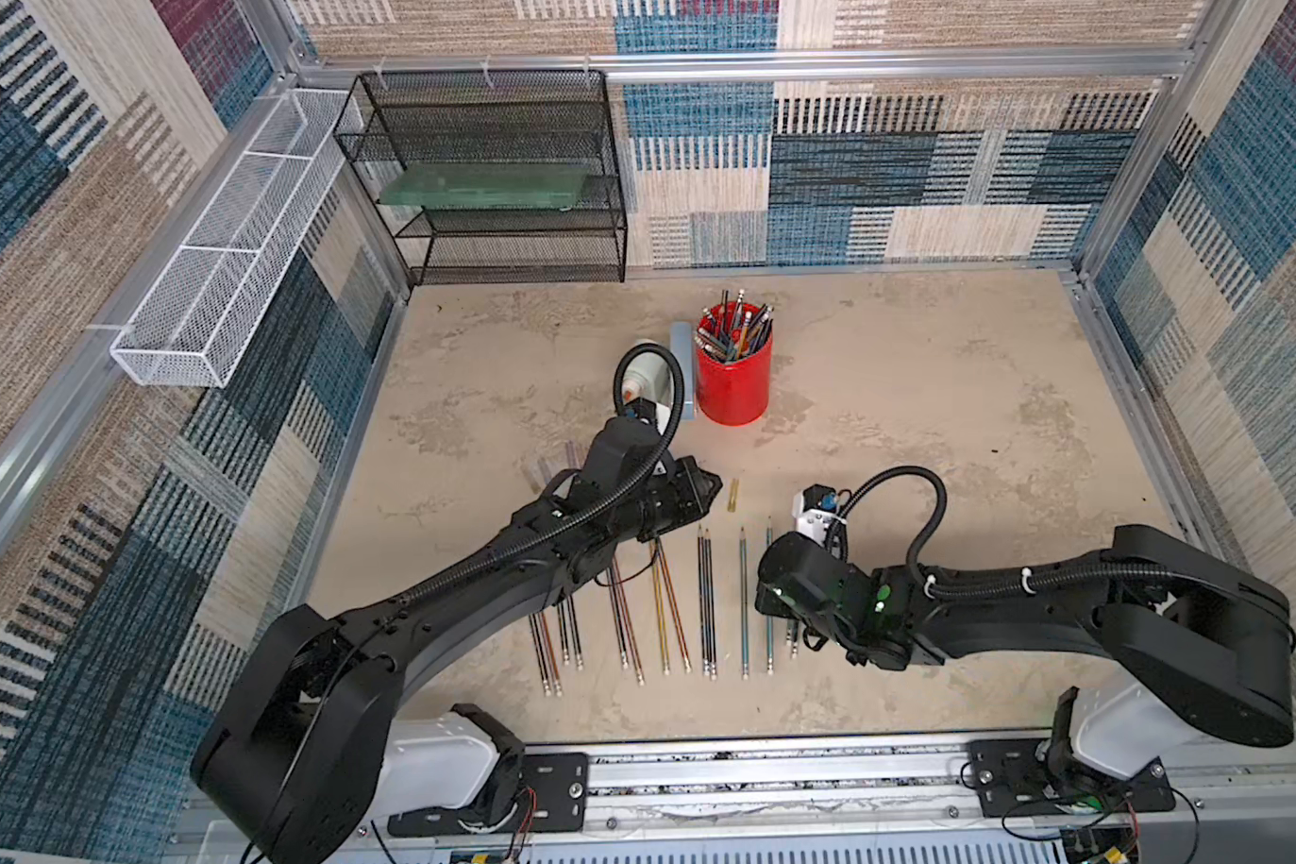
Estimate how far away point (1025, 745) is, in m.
0.771
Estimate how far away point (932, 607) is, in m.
0.591
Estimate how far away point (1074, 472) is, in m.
0.992
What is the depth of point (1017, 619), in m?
0.529
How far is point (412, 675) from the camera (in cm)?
45.6
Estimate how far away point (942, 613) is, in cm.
58.6
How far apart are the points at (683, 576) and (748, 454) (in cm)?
20.1
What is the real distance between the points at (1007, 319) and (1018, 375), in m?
0.117
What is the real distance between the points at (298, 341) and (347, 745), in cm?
70.2
